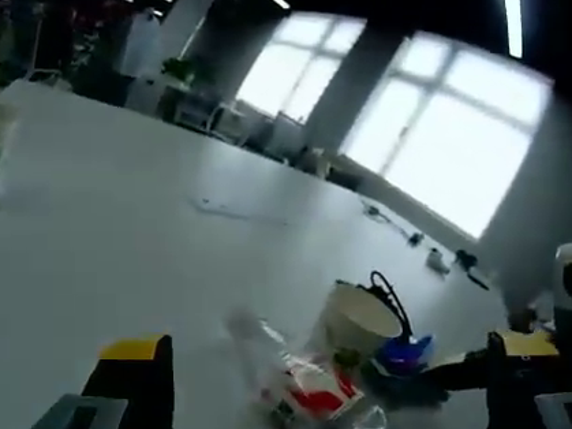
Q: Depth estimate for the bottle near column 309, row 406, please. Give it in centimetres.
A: about 14.9 centimetres
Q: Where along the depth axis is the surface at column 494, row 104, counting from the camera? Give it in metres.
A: about 2.064 metres
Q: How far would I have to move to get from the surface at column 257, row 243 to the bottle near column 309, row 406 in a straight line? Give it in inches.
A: about 12.2 inches
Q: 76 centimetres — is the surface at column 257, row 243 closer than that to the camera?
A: yes
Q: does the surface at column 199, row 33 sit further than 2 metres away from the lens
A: yes
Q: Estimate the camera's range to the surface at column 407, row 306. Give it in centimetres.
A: about 50.3 centimetres
